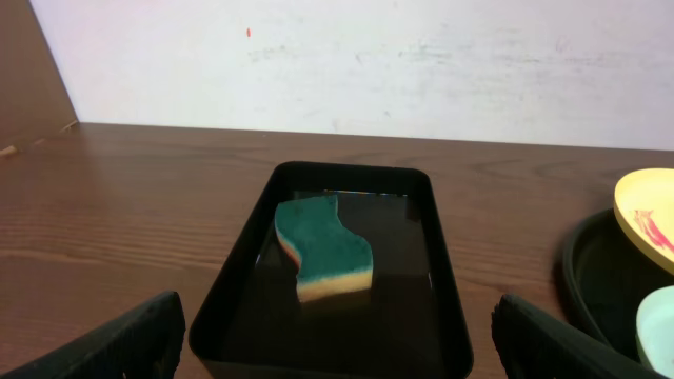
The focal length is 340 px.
1. Estimate the green sponge's real width, not how big it looks in the image.
73 mm
